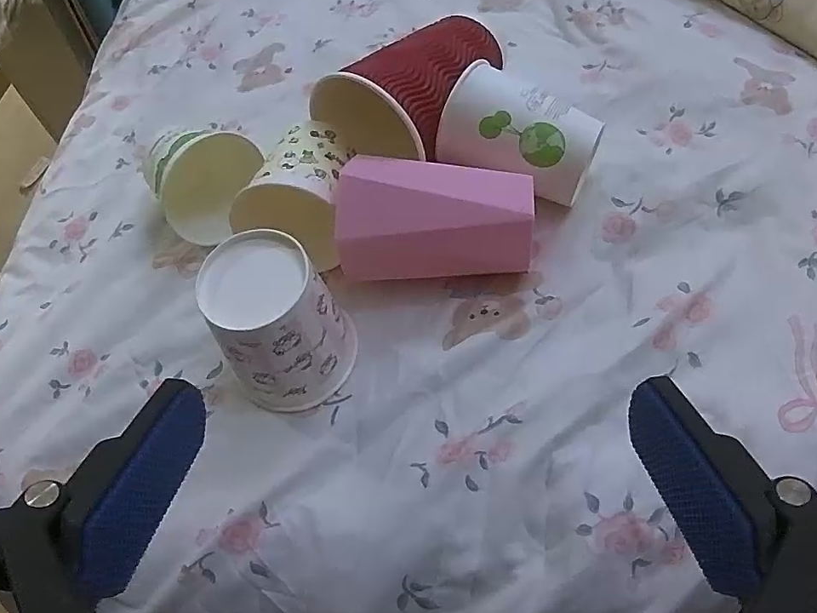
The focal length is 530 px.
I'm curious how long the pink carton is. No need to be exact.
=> The overall length of the pink carton works out to 9 cm.
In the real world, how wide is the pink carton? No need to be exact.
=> The real width of the pink carton is roughly 6 cm.
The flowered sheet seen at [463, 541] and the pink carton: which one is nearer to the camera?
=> The flowered sheet seen at [463, 541] and the pink carton differ in depth, and the closer of them is the flowered sheet.
